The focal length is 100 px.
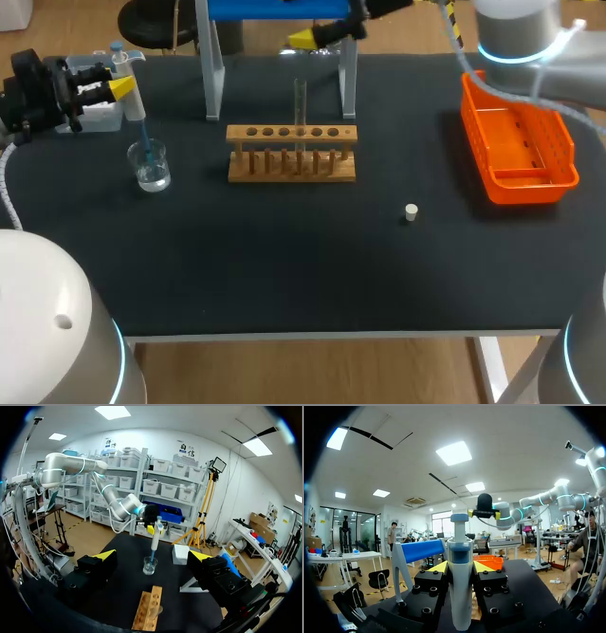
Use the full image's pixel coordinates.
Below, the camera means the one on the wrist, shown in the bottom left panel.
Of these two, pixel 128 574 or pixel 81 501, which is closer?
pixel 128 574

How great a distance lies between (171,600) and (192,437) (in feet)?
9.146

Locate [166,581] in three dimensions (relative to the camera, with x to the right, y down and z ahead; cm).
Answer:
(6.9, 32.5, 41.7)

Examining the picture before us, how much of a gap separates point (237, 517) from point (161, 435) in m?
2.978

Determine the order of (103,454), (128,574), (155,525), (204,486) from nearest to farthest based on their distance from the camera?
1. (155,525)
2. (128,574)
3. (204,486)
4. (103,454)

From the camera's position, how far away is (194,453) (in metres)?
1.825

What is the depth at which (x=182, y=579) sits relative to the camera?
43.5cm

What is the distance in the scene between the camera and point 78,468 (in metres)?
0.415

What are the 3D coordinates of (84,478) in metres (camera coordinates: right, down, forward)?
(-1.688, -0.940, 1.883)

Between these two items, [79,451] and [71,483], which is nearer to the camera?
[71,483]

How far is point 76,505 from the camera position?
2.214 metres

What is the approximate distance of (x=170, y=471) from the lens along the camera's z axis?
65.75 inches

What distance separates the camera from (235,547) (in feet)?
4.885

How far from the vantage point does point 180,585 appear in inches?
15.63

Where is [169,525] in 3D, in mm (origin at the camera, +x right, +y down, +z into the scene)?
(396, 206, 2289)

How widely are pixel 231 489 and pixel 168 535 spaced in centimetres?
204.4

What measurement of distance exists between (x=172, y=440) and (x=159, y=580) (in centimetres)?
254.7

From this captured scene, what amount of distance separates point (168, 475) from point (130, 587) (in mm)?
1658

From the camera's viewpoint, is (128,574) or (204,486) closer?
(128,574)

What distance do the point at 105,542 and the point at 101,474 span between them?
1451 mm

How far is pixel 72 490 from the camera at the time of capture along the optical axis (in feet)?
7.152

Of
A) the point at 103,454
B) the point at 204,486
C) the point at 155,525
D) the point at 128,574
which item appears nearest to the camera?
the point at 155,525

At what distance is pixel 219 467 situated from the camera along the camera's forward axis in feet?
3.948
